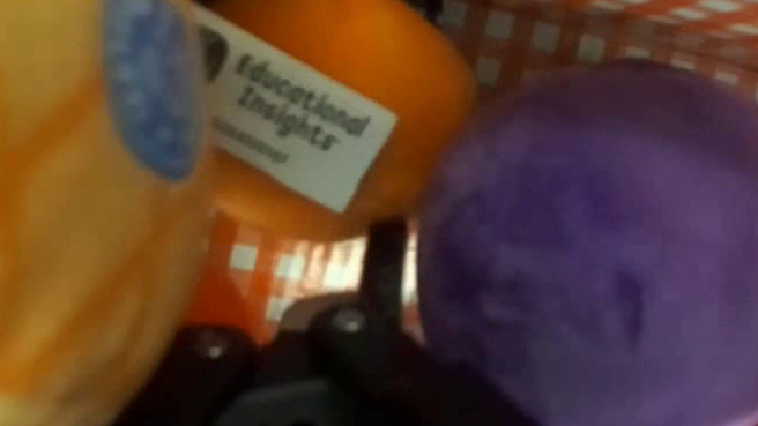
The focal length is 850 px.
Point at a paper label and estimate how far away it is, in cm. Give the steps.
Location: (296, 124)
Endpoints: (244, 160), (299, 61)
Apparent span = sqrt((299 - 244)^2 + (160 - 61)^2) = 113 px
Physical span ≈ 1.8 cm
Distance = focal length * physical span / apparent span = 850 * 1.8 / 113 = 13.5 cm
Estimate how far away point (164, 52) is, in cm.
8.2
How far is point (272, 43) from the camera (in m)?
0.135
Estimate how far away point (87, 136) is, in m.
0.072
